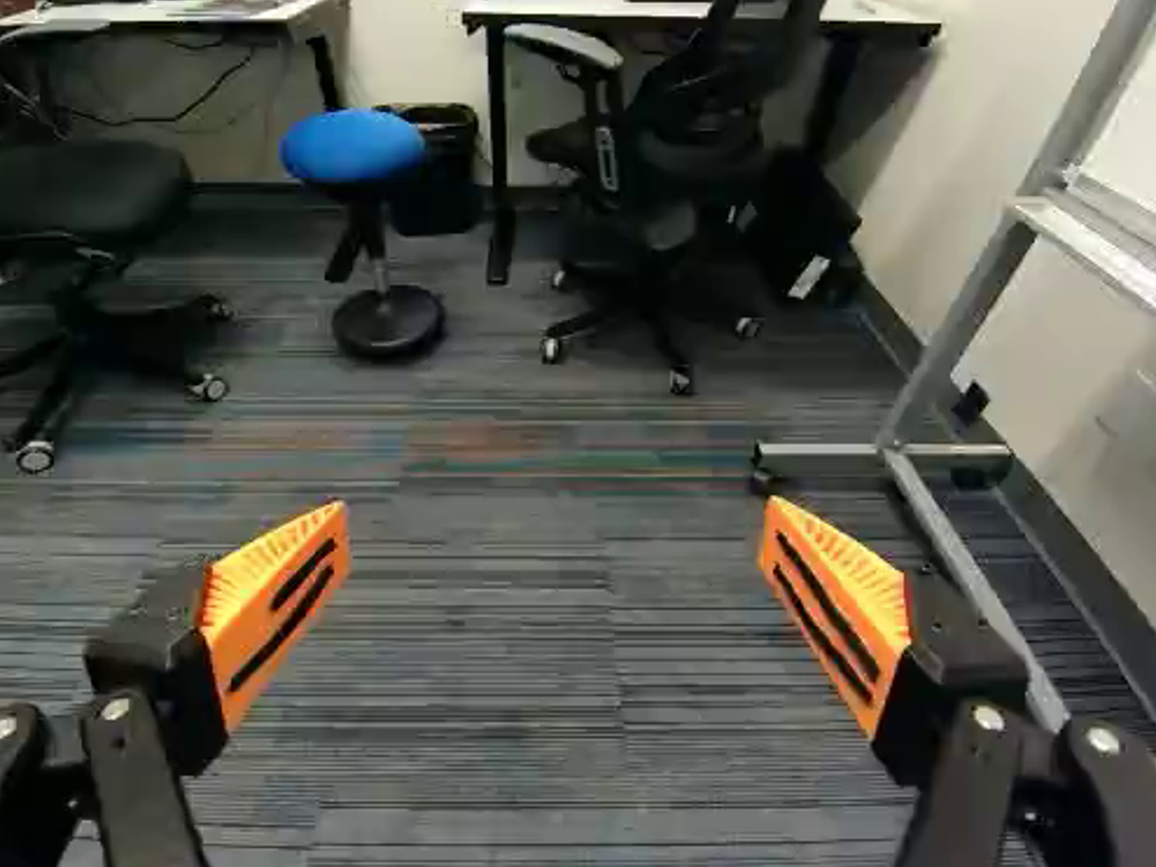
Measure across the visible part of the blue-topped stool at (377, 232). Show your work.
True size ≈ 61.1 cm
Edge pixels: (341, 110), (413, 352)
Size in the image = sqrt((413 - 341)^2 + (352 - 110)^2) = 252 px
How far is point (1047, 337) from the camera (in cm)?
112.7
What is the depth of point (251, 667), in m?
0.135
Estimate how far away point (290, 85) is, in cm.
203.0
